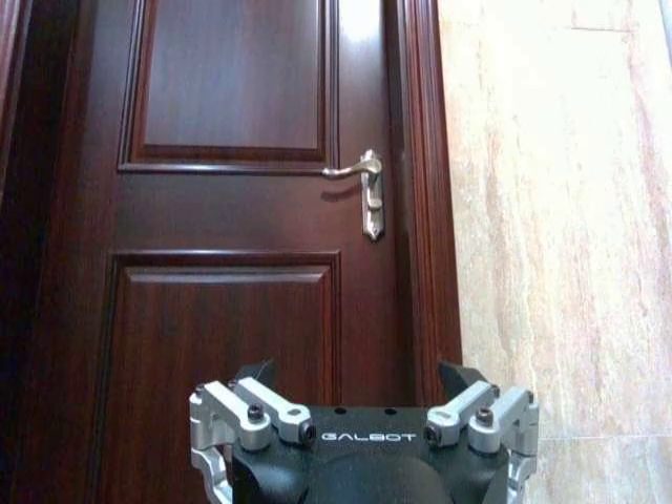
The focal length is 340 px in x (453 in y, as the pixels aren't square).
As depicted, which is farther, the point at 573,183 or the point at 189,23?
the point at 189,23

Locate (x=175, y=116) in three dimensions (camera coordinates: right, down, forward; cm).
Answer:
(-34.9, -22.1, 71.9)

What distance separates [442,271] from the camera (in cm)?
57.8

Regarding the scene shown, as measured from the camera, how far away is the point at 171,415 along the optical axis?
625 millimetres

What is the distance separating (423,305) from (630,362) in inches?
14.55

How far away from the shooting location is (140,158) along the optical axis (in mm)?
696

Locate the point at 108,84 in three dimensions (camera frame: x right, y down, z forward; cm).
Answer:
(-49.2, -27.1, 71.9)

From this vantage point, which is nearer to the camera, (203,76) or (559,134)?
(559,134)

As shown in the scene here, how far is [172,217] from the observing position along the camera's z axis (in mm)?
681

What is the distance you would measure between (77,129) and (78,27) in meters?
0.17

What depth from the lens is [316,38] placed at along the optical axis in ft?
2.54

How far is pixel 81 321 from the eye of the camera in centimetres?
63.6

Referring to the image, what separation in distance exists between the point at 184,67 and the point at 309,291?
457mm

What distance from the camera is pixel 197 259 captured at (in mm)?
671

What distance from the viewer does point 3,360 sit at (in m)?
0.57

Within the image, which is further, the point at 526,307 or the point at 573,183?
the point at 573,183

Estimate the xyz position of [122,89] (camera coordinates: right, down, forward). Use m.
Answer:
(-0.463, -0.263, 0.719)

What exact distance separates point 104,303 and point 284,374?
0.35 metres

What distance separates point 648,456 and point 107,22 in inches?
47.35

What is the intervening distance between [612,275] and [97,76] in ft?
3.47

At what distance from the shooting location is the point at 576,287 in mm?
610
